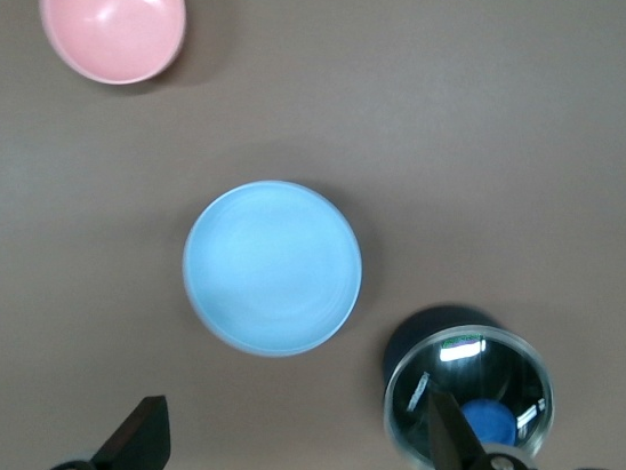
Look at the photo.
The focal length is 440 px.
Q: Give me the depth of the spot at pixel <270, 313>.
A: about 52.1 centimeters
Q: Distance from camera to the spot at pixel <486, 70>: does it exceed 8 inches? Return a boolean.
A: true
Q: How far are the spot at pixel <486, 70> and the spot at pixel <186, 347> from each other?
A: about 46.5 centimeters
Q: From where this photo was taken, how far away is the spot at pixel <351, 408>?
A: about 54.0 centimeters
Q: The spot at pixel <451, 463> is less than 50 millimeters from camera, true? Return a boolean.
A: false
